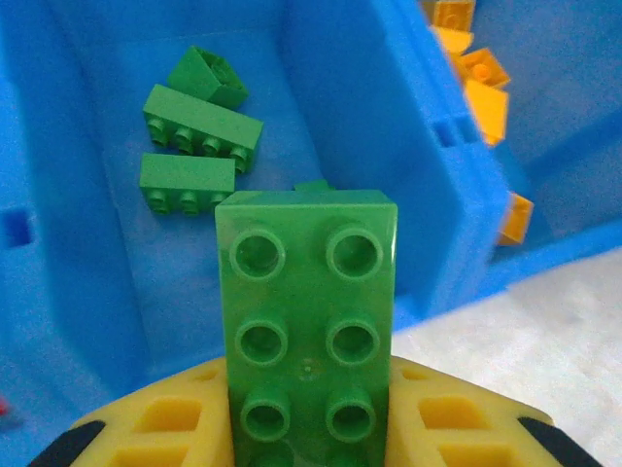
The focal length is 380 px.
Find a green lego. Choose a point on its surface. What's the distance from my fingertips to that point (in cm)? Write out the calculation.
Where the fingertips would meet: pixel (308, 379), depth ≈ 9.3 cm
Green lego: pixel (307, 257), depth ≈ 6.8 cm
Ahead = object depth - fingertip depth = 6.8 - 9.3 = -2.5 cm
Right of the fingertips ≈ 0.0 cm
Down from the fingertips ≈ -3.1 cm
Total distance = √(ahead² + right² + down²) = √((-2.5)² + 0.0² + (-3.1)²) = 4.0 cm
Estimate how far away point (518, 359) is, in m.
0.243
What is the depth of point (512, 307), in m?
0.253
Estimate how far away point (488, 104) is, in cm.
25.4
